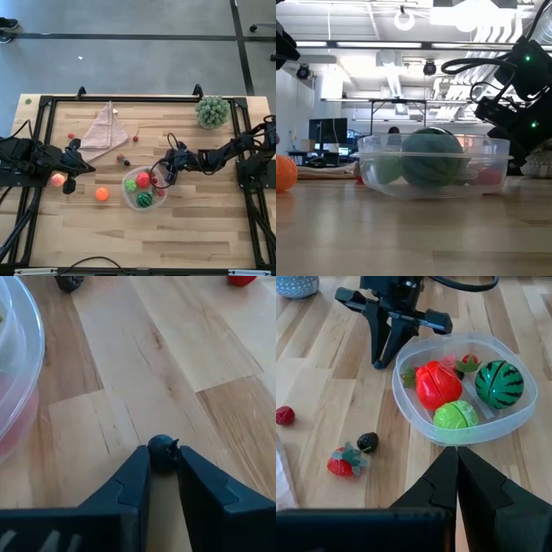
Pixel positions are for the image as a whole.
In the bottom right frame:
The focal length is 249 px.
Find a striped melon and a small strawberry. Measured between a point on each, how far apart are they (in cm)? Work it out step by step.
Striped melon: pixel (499, 383), depth ≈ 29.7 cm
Small strawberry: pixel (468, 359), depth ≈ 35.2 cm
Gap across the image ≈ 5.2 cm
Depth gap = 35.2 − 29.7 = 5.5 cm
Distance = √(gap across the image² + depth gap²) = √(5.2² + 5.5²) = 7.6 cm
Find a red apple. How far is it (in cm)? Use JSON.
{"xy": [438, 383], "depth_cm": 30.5}
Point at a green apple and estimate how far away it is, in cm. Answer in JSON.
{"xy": [454, 415], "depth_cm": 28.2}
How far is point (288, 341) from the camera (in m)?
0.428
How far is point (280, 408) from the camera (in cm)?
32.0
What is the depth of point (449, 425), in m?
0.279
